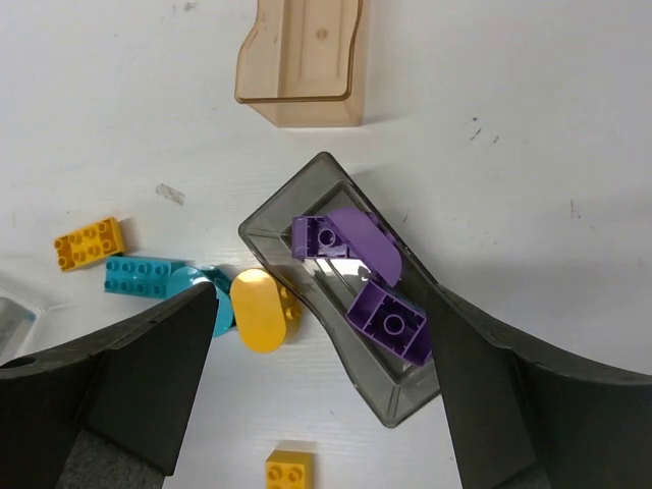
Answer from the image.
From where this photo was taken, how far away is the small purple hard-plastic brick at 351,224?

25.5 centimeters.

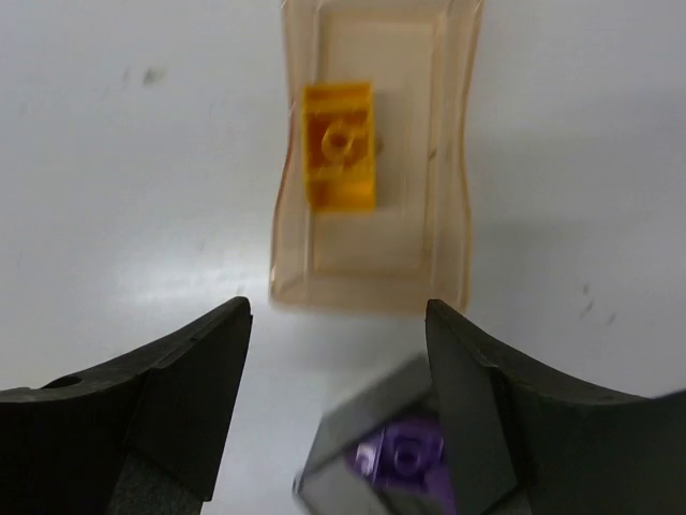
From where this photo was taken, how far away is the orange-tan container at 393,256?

22.9 centimeters.

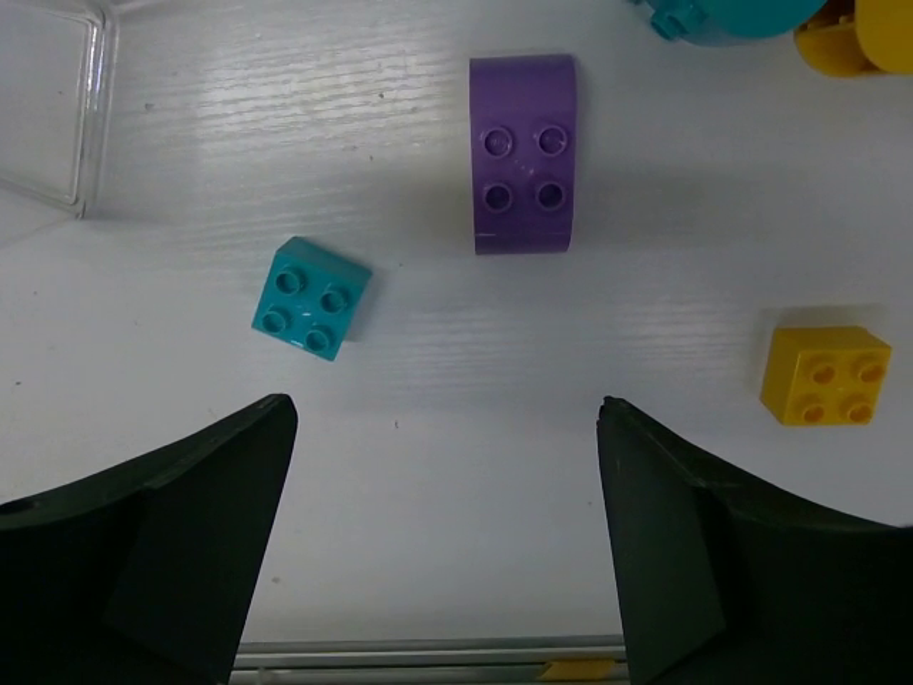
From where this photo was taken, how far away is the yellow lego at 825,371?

19.6 centimeters.

